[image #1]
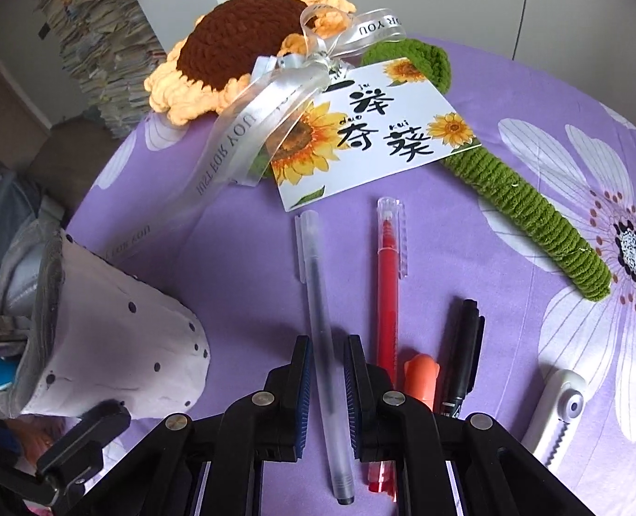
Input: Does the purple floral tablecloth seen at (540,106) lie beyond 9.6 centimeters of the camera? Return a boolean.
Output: true
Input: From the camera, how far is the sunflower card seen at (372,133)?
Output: ~13.9 centimeters
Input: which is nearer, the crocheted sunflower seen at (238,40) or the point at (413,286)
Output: the point at (413,286)
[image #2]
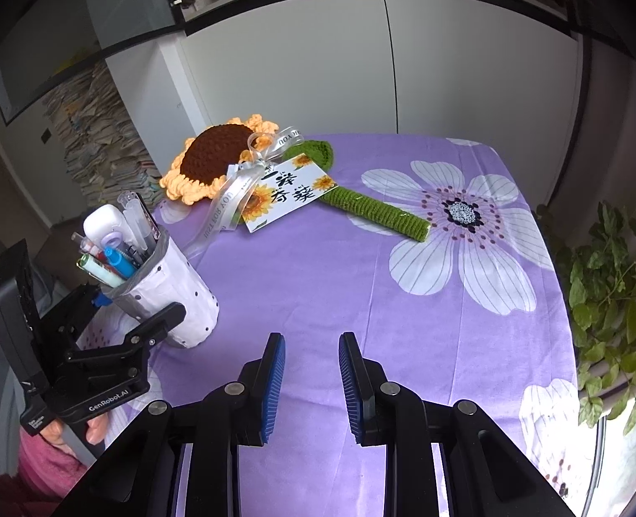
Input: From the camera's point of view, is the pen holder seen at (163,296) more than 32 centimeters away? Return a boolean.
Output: false
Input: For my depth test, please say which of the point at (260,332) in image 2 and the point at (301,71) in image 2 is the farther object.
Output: the point at (301,71) in image 2
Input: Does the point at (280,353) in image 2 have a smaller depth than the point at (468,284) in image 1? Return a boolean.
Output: true
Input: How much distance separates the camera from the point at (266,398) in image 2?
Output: ~7.5 centimeters
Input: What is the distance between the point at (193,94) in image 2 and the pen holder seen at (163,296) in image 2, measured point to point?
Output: ~67.9 centimeters
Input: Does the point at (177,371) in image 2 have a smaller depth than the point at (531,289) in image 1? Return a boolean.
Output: false
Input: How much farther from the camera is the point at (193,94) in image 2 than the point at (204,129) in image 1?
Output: 34.6 centimeters
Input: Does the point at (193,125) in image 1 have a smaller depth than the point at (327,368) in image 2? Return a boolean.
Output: false
